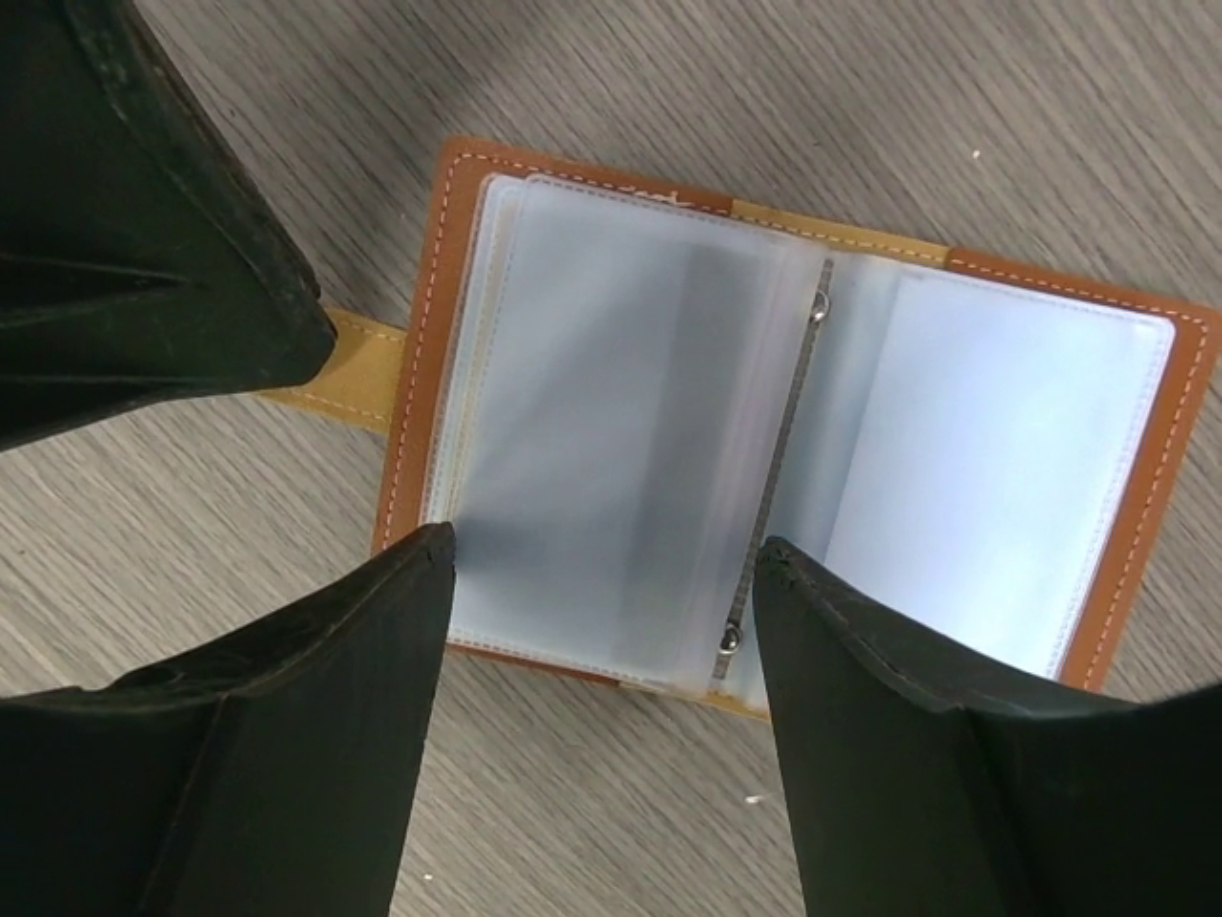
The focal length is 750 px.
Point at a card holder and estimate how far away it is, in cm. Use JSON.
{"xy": [625, 344], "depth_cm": 14.9}
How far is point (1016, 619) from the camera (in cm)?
15.9
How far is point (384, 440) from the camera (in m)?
0.156
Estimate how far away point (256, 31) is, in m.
0.143
